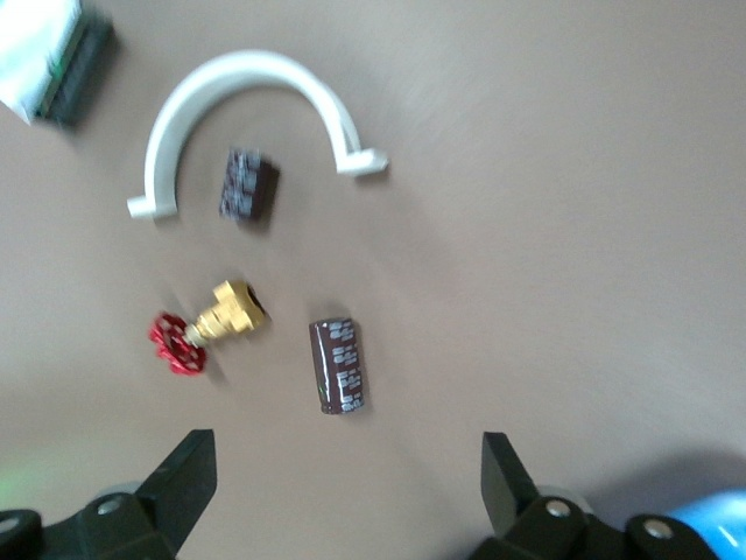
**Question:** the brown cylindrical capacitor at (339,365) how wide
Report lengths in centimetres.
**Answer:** 3.3 cm

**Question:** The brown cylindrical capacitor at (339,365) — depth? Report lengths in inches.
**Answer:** 11.7 in

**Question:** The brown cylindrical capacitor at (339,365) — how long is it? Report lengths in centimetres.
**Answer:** 6.3 cm

